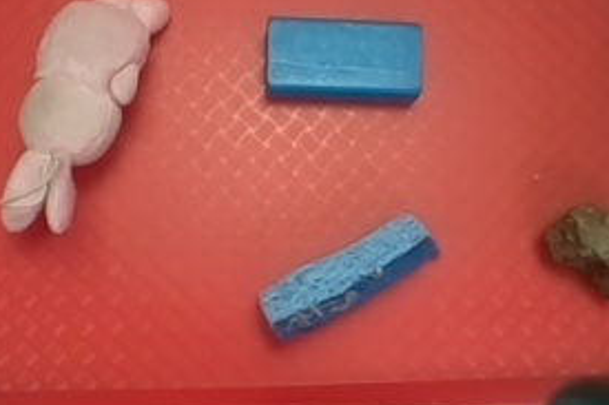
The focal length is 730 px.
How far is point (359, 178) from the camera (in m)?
0.301
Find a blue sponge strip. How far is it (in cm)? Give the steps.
Position in the image: (348, 273)
Endpoints: (266, 321), (430, 234)
Size in the image = sqrt((430 - 266)^2 + (321 - 234)^2) = 186 px
Physical size: about 7.3 cm
Depth = focal length * physical size / size in the image = 730 * 7.3 / 186 = 28.7 cm
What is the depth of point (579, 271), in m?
0.295
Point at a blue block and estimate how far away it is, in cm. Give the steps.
Position in the image: (344, 58)
Endpoints: (265, 58), (423, 63)
Size in the image = sqrt((423 - 265)^2 + (63 - 58)^2) = 158 px
Physical size: about 6.4 cm
Depth = focal length * physical size / size in the image = 730 * 6.4 / 158 = 29.6 cm
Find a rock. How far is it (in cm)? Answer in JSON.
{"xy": [596, 248], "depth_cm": 28.2}
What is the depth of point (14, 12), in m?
0.308
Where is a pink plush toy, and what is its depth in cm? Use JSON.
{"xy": [78, 100], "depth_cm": 28.0}
